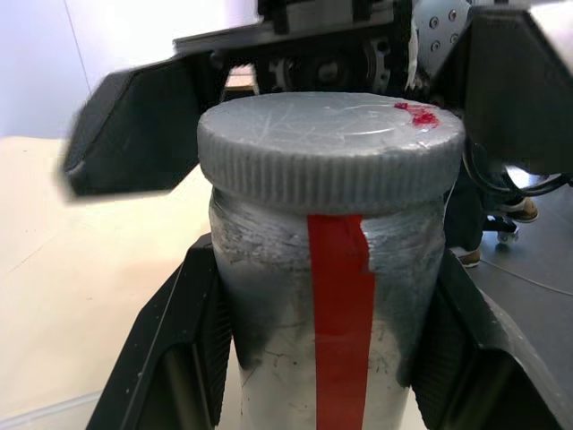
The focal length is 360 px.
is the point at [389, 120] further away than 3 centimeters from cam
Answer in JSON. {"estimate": true}
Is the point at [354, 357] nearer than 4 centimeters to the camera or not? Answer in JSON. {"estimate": false}
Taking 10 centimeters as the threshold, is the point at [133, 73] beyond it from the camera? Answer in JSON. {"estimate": false}
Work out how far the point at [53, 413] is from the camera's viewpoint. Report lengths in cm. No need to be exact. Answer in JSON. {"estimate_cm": 22}
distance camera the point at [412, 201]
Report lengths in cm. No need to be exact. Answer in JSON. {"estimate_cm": 6}
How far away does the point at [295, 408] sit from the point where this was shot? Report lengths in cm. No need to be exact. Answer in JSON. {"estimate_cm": 7}
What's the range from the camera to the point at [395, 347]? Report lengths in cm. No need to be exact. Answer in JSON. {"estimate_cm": 7}
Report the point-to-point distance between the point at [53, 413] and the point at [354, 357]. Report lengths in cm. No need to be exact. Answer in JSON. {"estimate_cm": 24}
